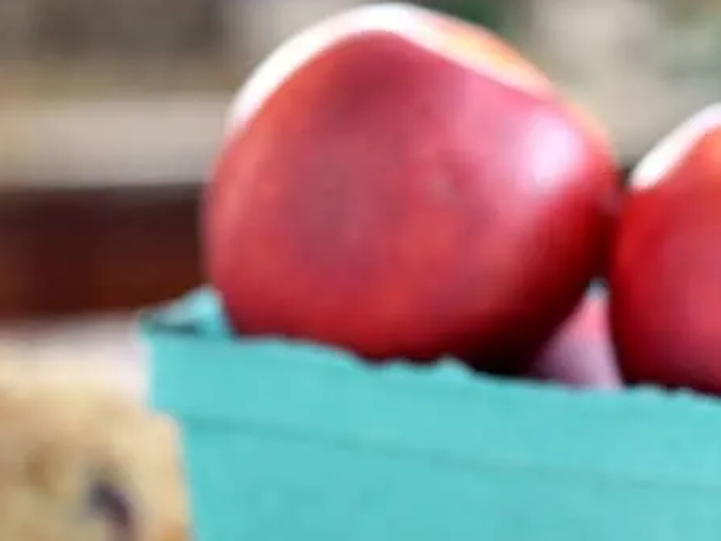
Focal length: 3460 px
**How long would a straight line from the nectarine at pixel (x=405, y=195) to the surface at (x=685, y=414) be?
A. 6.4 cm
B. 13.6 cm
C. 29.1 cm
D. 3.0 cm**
A

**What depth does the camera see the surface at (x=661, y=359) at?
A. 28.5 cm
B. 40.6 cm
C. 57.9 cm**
C

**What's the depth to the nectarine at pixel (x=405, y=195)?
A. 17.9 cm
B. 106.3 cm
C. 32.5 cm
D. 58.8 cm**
D

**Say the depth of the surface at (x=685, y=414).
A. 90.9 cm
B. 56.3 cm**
B

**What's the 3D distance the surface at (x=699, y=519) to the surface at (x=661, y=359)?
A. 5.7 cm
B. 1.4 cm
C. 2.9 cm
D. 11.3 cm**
C

